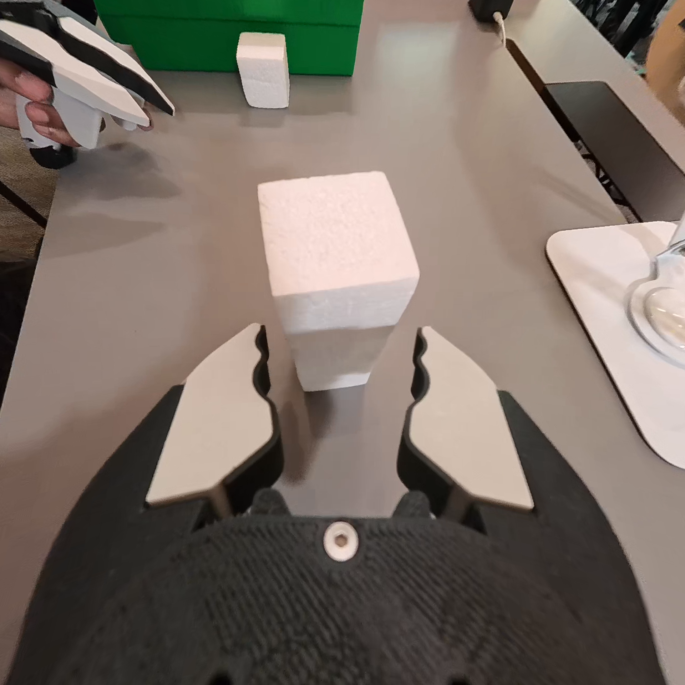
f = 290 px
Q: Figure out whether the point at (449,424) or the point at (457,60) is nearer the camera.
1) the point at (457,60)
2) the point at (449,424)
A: 2) the point at (449,424)
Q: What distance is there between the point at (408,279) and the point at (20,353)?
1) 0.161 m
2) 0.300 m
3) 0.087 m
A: 2) 0.300 m
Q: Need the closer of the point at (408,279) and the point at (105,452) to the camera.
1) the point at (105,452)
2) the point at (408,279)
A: 2) the point at (408,279)
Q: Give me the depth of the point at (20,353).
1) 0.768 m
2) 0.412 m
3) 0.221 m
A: 3) 0.221 m
